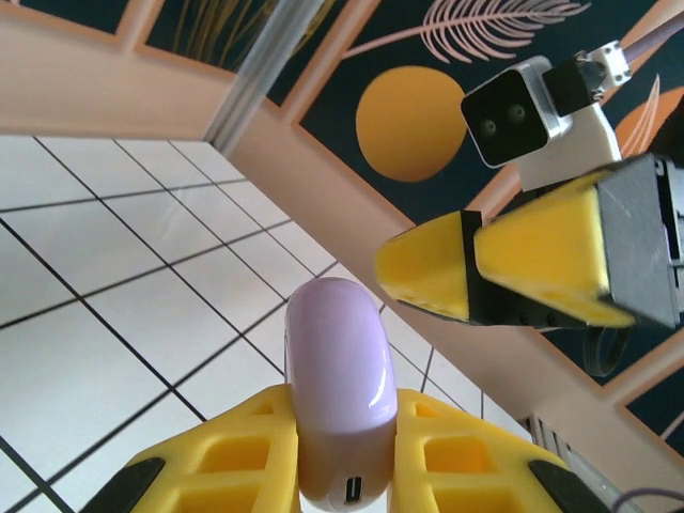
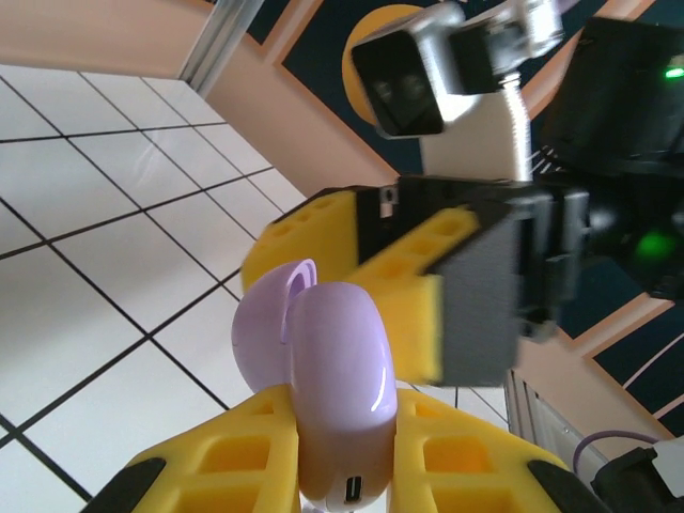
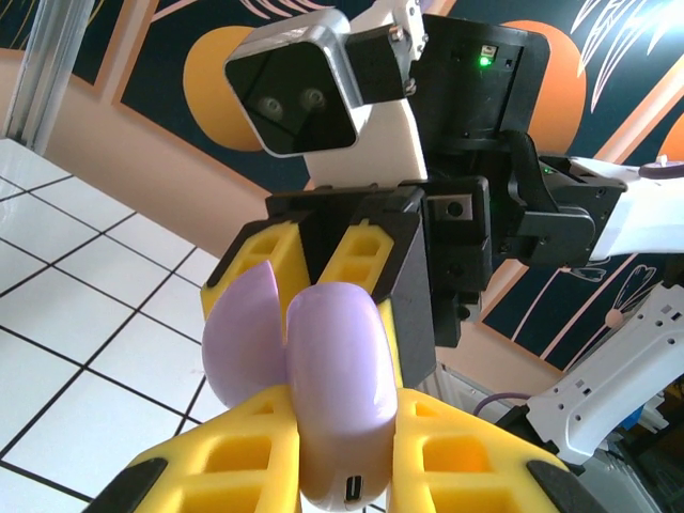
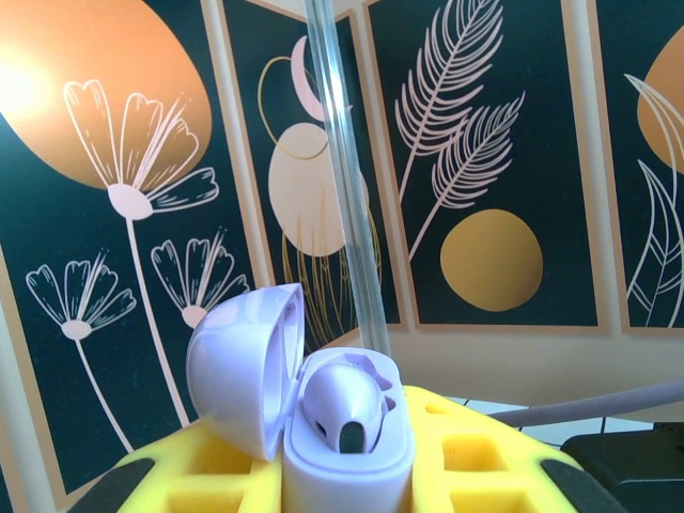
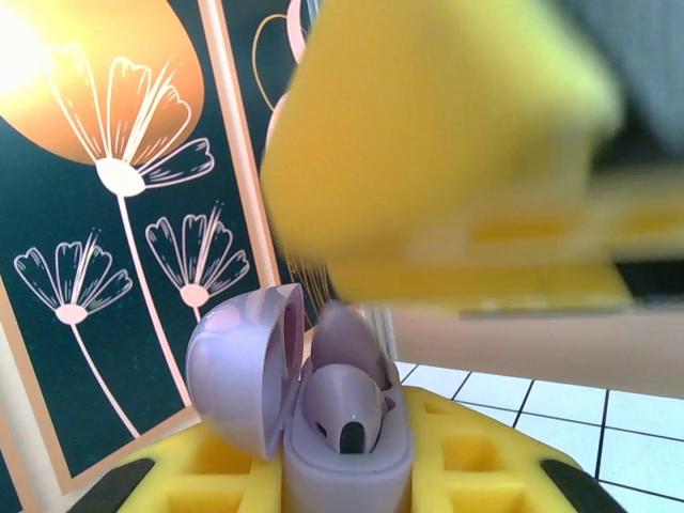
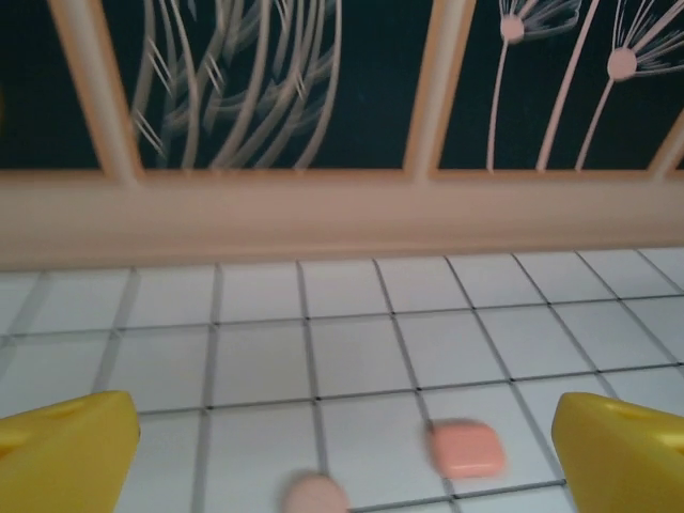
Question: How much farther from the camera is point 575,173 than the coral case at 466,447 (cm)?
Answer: 21.3 cm

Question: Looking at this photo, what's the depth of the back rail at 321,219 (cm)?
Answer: 55.4 cm

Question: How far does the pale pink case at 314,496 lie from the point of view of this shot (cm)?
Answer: 31.4 cm

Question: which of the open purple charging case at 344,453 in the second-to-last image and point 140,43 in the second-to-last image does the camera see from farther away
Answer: Point 140,43 in the second-to-last image

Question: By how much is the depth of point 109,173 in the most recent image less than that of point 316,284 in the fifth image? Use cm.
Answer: 28.7 cm

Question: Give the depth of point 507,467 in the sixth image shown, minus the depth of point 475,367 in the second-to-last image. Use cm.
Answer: -43.2 cm

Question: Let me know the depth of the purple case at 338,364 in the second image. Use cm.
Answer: 7.5 cm

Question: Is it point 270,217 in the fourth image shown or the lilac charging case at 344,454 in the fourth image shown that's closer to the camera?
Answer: The lilac charging case at 344,454 in the fourth image shown

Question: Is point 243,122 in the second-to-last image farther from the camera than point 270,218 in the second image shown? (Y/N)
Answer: Y

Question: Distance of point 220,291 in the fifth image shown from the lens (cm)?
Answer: 59.2 cm

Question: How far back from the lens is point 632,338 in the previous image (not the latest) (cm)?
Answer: 63.3 cm

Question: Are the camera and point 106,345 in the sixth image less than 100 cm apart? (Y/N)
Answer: Y

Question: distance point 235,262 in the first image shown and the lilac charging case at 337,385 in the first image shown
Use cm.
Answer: 43.3 cm

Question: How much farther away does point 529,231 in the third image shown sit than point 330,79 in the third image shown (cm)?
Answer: 9.4 cm

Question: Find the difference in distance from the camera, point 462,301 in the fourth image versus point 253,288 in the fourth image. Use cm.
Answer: 11.7 cm

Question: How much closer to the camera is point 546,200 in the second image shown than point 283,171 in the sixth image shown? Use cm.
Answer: 36.1 cm

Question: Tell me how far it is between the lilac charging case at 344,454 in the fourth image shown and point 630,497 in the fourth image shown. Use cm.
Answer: 17.0 cm

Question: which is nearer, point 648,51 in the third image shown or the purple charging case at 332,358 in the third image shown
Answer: The purple charging case at 332,358 in the third image shown

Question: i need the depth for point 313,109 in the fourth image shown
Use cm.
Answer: 81.5 cm

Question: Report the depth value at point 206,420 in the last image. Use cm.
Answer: 37.3 cm

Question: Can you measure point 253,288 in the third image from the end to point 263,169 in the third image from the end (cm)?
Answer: 19.7 cm

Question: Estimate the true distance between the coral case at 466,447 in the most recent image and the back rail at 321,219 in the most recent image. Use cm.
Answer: 31.9 cm

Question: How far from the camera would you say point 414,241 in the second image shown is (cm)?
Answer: 13.3 cm

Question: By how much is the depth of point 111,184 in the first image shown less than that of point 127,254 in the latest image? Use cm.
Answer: 8.4 cm

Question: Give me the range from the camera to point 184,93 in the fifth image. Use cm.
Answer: 55.5 cm

